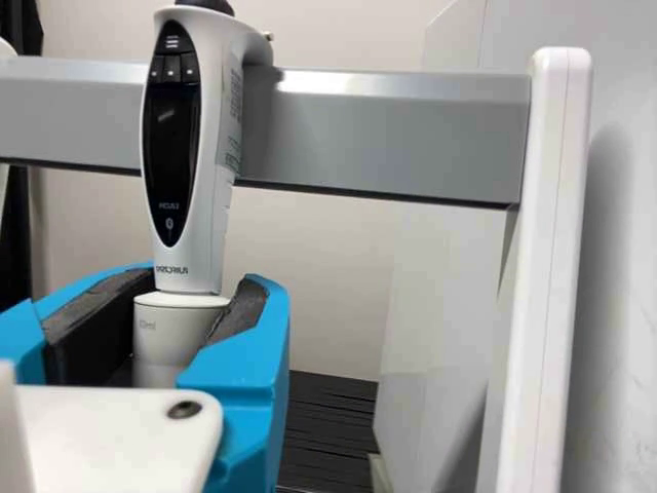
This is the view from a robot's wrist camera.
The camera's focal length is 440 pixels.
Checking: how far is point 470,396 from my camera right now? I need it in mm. Roughly 297 millimeters.
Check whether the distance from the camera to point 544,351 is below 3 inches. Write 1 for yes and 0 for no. 0
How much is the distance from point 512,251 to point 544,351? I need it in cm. Roughly 3.9 centimeters.
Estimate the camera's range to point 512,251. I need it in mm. Roughly 175 millimeters.
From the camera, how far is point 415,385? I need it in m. Roughly 0.418 meters.
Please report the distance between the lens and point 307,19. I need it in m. Roughly 0.761 meters.
